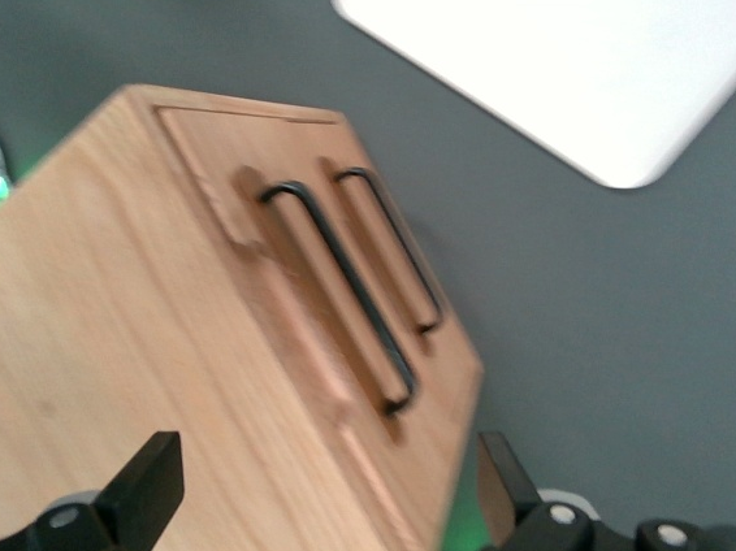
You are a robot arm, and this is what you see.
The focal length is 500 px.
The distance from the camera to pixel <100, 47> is 64.4 cm.
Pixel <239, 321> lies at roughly 27.3 cm from the camera.
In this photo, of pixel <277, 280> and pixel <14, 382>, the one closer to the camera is pixel <277, 280>.
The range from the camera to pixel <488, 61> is 50.1 cm.
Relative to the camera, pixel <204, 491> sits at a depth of 31.2 cm.
